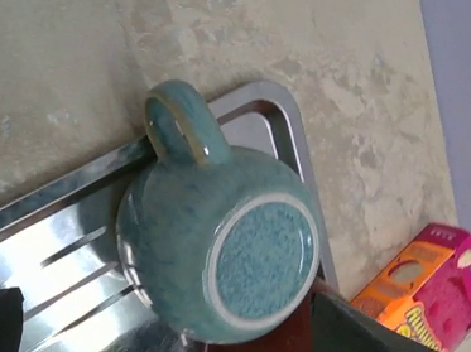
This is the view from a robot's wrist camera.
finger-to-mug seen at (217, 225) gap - 3.2 inches
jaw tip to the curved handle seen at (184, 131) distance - 4.4 inches
